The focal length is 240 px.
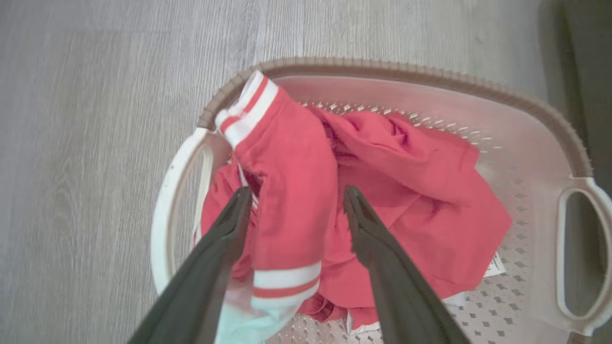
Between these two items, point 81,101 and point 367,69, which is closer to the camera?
point 367,69

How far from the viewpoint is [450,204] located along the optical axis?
0.201 m

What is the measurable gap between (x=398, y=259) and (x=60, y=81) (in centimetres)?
45.5

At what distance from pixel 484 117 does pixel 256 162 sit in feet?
0.626

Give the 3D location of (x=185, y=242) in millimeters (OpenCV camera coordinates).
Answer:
(-144, 96, 282)

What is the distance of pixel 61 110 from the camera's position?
299mm

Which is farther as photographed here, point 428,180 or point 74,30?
point 74,30

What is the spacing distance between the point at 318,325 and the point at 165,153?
270mm

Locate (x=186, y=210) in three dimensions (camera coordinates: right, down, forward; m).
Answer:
(-0.144, 0.057, 0.283)

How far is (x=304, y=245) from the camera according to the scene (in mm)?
118

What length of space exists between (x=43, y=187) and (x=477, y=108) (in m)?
0.492

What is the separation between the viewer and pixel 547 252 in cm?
18.2

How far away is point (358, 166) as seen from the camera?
0.183 meters

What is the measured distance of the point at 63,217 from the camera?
0.282 metres

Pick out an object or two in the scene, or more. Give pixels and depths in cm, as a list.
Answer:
- white-striped cuff (248, 102): 12.8 cm
- clothing (291, 190): 12.2 cm

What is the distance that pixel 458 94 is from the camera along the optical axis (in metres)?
0.172

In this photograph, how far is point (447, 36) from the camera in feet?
1.132
